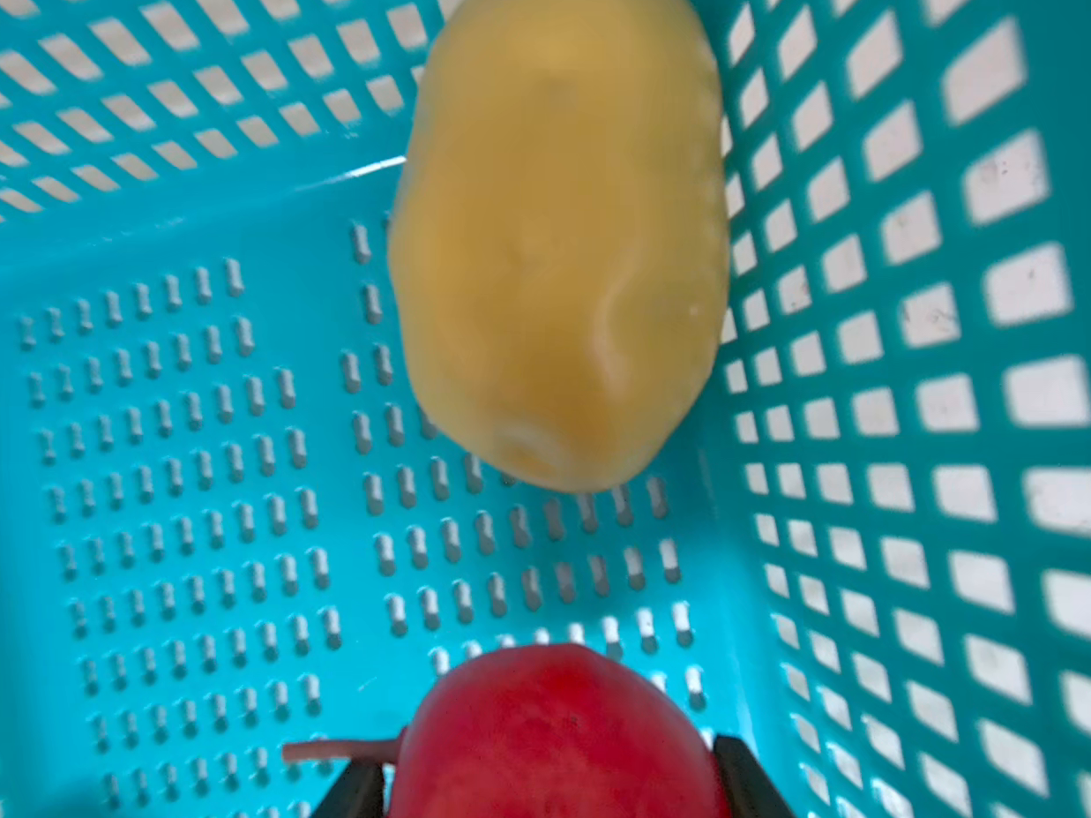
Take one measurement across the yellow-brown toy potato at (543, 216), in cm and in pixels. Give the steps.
Actual size ≈ 6.0 cm
Edge pixels: (393, 216), (725, 216)
Apparent size = 725 - 393 = 332 px
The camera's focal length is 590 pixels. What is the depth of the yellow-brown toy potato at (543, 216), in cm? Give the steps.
Depth = focal length · actual size / apparent size = 590 · 6.0 / 332 = 10.7 cm
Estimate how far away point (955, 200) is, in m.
0.068
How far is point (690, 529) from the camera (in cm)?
14.8
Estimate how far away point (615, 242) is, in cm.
9.7
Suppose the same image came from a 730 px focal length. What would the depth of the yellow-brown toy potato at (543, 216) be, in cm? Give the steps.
Depth = focal length · actual size / apparent size = 730 · 6.0 / 332 = 13.2 cm
